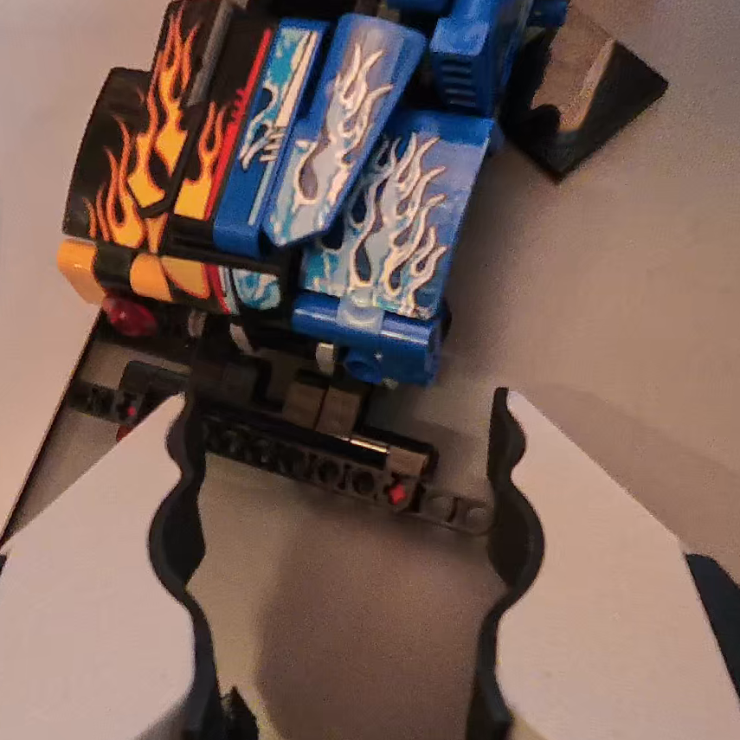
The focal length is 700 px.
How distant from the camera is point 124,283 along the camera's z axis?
0.126 m

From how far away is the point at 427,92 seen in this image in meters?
0.124

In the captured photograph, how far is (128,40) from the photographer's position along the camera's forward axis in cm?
21.2

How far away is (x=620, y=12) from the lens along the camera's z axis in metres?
0.186

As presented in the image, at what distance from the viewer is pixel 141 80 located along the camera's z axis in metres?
0.126

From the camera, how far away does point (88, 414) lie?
0.567 ft

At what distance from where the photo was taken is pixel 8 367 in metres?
0.185
